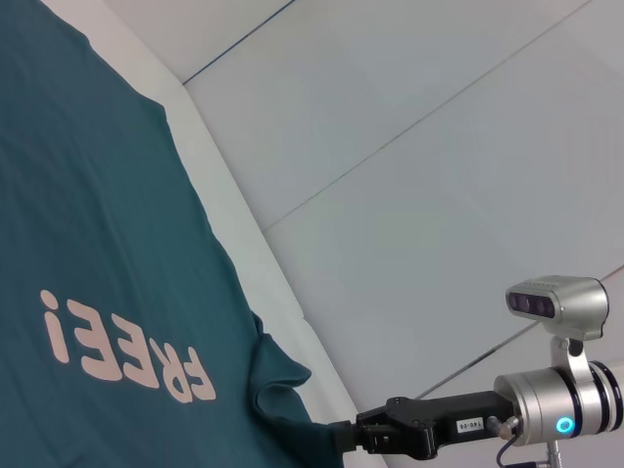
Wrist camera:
What's the camera's distance to the surface at (550, 93)?
The depth is 92.1 centimetres.
What's the distance between the surface at (477, 339) and the surface at (449, 252)?
~13.6 centimetres
Is the surface at (157, 44) out past 200 centimetres from the camera? True or false?
false
